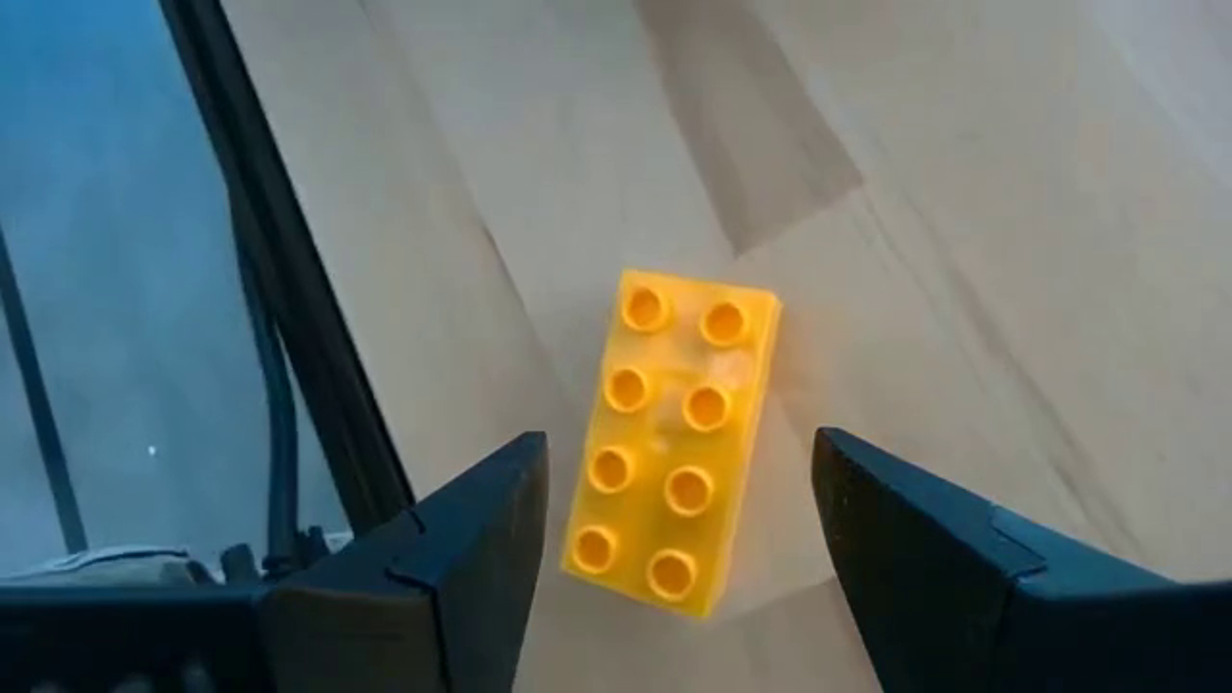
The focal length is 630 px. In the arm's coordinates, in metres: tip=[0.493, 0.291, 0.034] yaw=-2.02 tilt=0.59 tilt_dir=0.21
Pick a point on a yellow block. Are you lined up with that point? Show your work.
Yellow block: pixel (672, 441)
Spot straight below the gripper: (700, 450)
Offset right in the picture ≈ -0.005 m
Offset up in the picture ≈ 0.002 m
Picture right, in the arm's axes = (cos(yaw), sin(yaw)) = (cos(-2.02), sin(-2.02)) = (-0.434, -0.901)
Picture up, in the arm's axes = (-sin(yaw), cos(yaw)) = (0.901, -0.434)
Move = offset right · picture right + offset up · picture up = -0.005 · (-0.434, -0.901) + 0.002 · (0.901, -0.434) = (0.004, 0.004) m
Goal = tip + move = (0.493, 0.291) + (0.004, 0.004) = (0.497, 0.295) m
Distance to move = √(0.004² + 0.004²) = 0.006 m
Lined up (within 0.02 m)? 0.006 < 0.02, so yes
